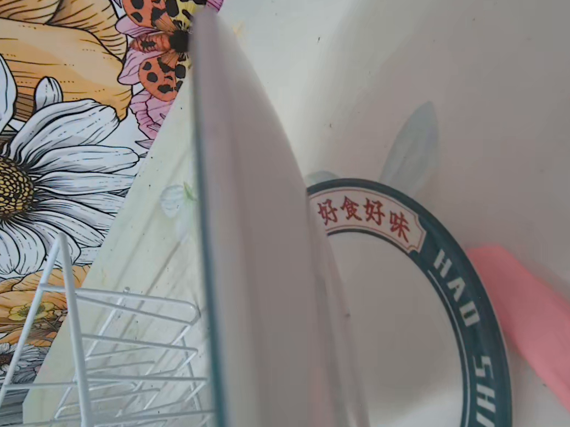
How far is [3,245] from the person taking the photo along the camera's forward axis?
22.74 inches

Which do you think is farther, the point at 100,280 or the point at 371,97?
the point at 100,280

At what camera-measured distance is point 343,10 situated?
260 mm

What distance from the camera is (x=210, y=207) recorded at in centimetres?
6.6

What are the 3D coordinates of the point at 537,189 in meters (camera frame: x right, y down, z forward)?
(0.112, -0.010, 0.147)

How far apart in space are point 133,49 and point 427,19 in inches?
13.18

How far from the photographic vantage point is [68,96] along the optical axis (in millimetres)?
454

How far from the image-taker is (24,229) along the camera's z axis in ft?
1.869

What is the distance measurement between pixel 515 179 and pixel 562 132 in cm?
2.6

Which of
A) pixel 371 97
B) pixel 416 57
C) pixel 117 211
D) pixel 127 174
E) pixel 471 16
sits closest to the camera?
pixel 471 16

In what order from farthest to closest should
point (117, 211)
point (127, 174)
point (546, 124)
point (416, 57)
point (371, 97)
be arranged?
point (117, 211) > point (127, 174) > point (371, 97) > point (416, 57) > point (546, 124)

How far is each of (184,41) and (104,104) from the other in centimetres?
11.5

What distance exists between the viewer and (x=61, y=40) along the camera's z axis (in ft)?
1.351

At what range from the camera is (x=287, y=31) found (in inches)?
12.11

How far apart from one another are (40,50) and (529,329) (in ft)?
1.543

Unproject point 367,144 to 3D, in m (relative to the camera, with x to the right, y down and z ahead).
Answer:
(0.053, -0.039, 0.228)

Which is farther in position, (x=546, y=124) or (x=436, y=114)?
(x=436, y=114)

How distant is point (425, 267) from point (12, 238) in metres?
0.588

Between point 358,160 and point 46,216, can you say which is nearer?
point 358,160

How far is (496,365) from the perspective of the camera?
0.427 ft

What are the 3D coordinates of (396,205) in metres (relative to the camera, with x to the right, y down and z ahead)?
(0.057, -0.003, 0.179)

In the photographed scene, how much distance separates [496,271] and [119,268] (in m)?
0.487

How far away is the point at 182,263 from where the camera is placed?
39.7cm
